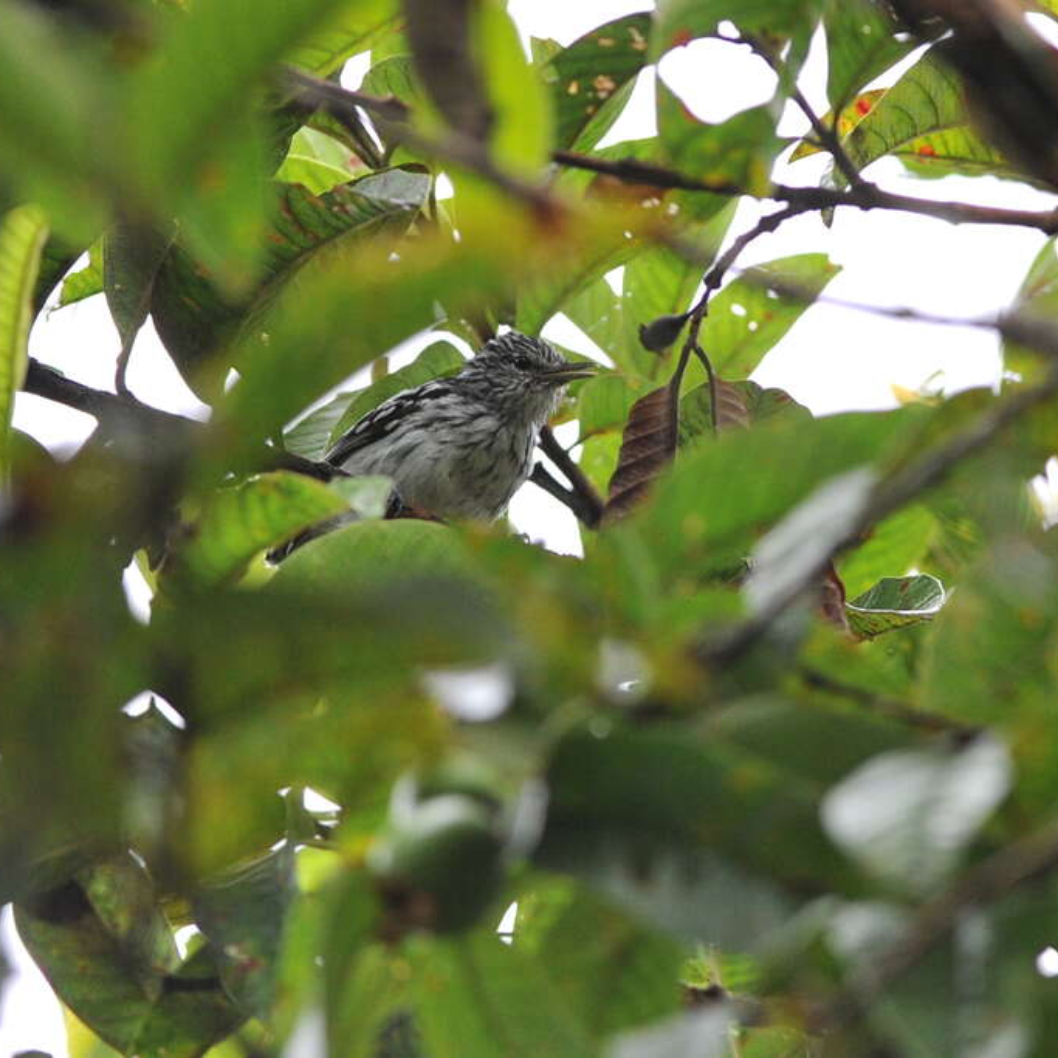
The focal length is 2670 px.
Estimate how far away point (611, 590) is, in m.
0.652
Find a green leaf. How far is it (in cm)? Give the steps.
Pixel: (756, 499)
Endpoints: (642, 539), (899, 412)
Apparent span = √((899 - 642)² + (539 - 412)²) = 287 px
True span ≈ 7.4 cm
Distance from the camera = focal length · true span / apparent span = 2670 · 7.4 / 287 = 68.8 cm
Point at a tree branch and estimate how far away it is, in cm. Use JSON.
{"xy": [699, 185], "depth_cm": 87.5}
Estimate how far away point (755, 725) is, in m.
0.645
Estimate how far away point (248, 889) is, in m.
0.858
